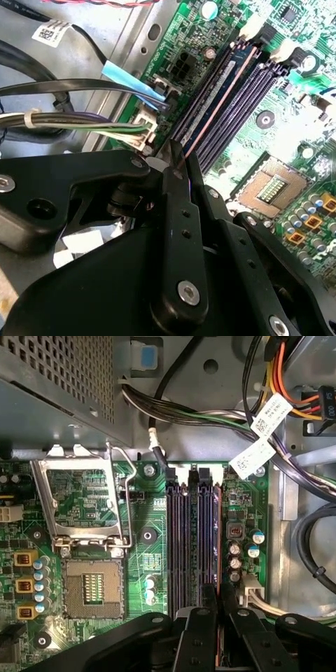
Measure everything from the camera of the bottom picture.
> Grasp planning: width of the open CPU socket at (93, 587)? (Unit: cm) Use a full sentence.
The real width of the open CPU socket at (93, 587) is roughly 4.1 cm.
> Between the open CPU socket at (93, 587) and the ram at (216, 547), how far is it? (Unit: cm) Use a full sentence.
Taking depth into account, the ram at (216, 547) and the open CPU socket at (93, 587) are 9.1 cm apart.
